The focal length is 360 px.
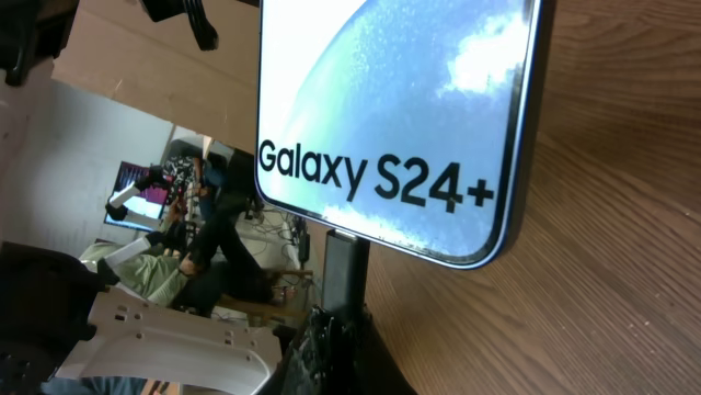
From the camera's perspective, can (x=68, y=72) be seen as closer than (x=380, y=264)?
No

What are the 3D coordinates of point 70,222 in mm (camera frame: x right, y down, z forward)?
(-2484, 239, 3160)

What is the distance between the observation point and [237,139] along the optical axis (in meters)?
0.813

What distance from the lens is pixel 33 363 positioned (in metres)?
0.261

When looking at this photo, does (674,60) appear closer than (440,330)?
Yes

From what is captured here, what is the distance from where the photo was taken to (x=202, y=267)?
5.857ft

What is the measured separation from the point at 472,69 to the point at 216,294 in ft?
6.025

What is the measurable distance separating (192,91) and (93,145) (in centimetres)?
302.2

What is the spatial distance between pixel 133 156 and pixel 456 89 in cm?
372.1

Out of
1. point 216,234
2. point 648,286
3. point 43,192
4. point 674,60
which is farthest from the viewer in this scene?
point 43,192

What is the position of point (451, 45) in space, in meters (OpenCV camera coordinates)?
(0.019, -0.027, 0.063)

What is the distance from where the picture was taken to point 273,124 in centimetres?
9.6

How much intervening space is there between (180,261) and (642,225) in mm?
1808

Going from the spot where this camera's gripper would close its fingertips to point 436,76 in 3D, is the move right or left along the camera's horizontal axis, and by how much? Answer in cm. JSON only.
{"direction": "right", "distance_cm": 1.7}

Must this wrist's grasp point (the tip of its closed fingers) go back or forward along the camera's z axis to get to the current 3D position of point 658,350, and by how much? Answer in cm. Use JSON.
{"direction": "forward", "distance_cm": 16.3}

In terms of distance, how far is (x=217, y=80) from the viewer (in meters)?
0.751

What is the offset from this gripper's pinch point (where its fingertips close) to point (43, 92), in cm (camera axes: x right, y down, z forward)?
(-18.2, -9.6, 11.6)

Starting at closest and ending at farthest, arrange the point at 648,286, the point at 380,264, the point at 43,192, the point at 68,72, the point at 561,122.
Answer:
the point at 648,286 < the point at 561,122 < the point at 380,264 < the point at 68,72 < the point at 43,192

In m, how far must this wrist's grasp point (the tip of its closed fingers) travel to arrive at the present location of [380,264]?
0.467

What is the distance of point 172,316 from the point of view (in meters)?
0.344

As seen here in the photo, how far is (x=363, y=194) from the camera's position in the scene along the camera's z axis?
0.254 feet

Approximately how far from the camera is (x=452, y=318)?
414 millimetres

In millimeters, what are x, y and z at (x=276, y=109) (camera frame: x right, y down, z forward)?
(-19, -23, 94)

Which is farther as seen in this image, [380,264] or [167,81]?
[167,81]

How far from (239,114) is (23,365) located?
615 millimetres

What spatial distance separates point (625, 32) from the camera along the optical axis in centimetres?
34.4

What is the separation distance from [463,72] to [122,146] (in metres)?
3.729
